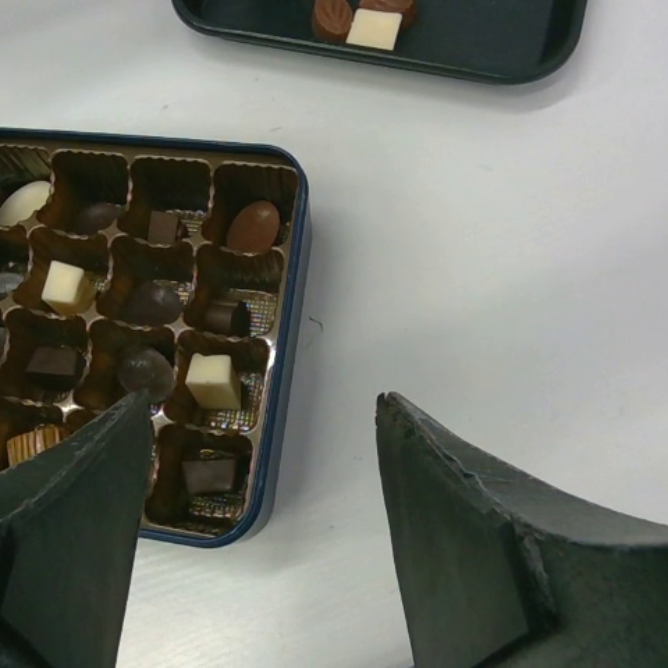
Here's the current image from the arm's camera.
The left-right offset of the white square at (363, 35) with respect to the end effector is 56 millimeters right.
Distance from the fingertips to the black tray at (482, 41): 308 millimeters.
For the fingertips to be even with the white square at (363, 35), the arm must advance 271 millimeters.
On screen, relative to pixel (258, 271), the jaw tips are lower.
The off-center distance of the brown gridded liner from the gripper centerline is 34 millimeters left.
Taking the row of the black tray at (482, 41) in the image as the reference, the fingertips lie below it.
